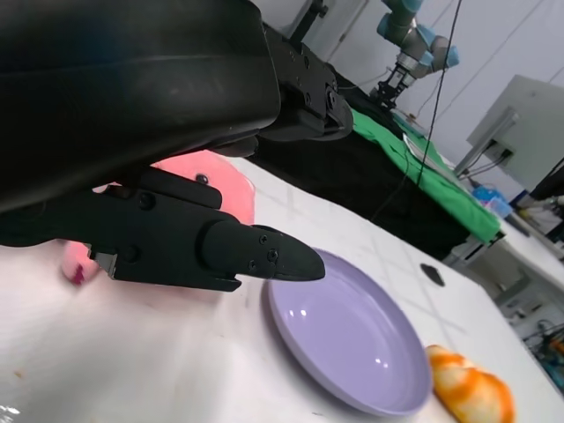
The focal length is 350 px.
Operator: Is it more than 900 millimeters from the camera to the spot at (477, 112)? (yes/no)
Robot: Yes
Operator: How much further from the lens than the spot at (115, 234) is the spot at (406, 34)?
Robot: 1080 millimeters behind.
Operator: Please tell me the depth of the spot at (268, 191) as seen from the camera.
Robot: The camera is 553 millimeters from the spot at (268, 191).
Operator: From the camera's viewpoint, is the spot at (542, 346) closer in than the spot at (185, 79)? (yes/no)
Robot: No
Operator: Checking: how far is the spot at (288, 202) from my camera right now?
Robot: 563 millimeters or so.
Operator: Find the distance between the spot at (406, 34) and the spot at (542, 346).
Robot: Around 2340 millimeters.
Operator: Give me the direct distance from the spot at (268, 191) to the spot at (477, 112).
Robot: That's roughly 2034 millimeters.
